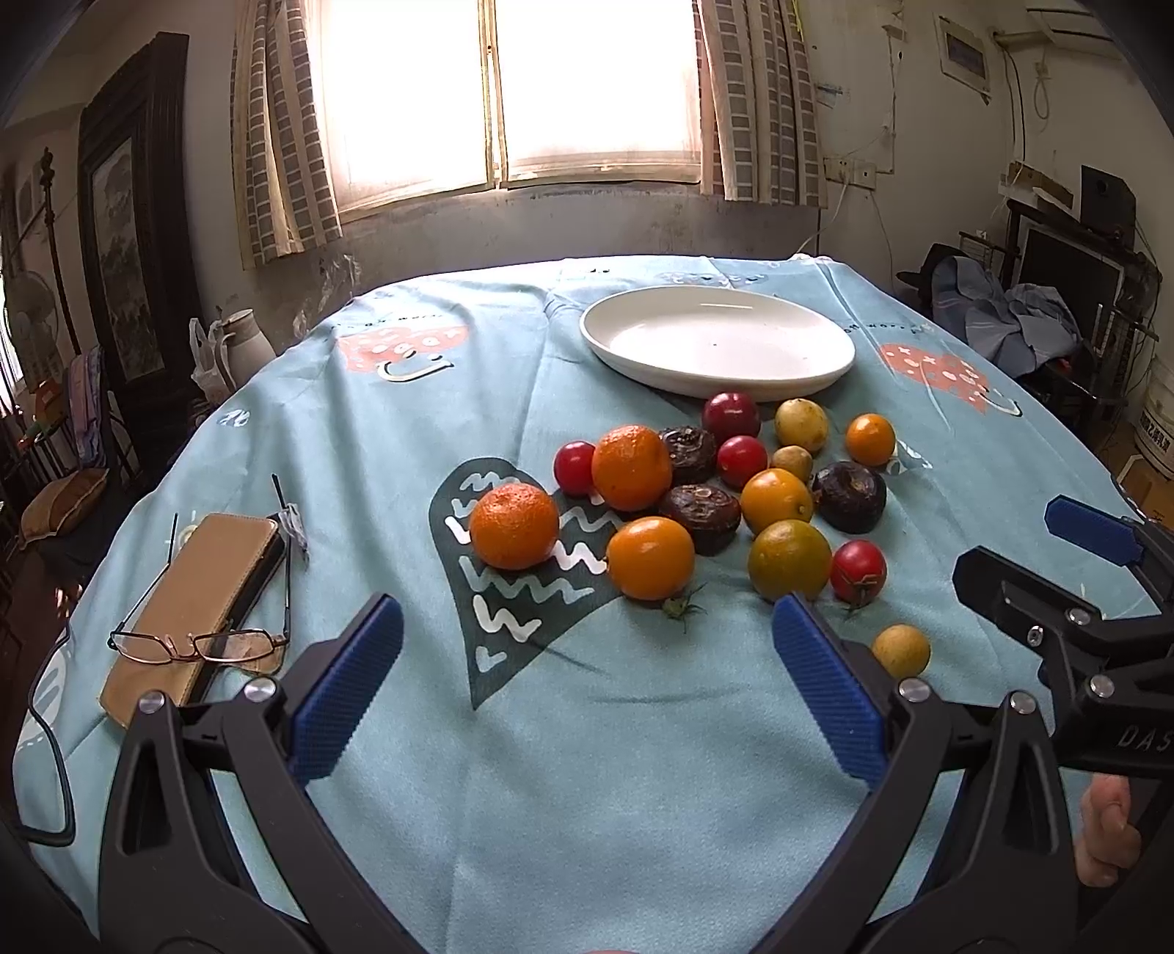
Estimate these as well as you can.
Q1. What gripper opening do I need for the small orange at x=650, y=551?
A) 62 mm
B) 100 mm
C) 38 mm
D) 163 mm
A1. C) 38 mm

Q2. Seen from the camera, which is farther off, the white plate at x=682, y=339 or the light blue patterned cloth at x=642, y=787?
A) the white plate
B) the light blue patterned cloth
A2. A) the white plate

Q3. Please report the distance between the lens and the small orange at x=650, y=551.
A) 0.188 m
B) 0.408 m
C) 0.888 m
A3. A) 0.188 m

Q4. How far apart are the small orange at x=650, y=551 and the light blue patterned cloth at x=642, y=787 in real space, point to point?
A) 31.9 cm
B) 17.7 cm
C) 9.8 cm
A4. C) 9.8 cm

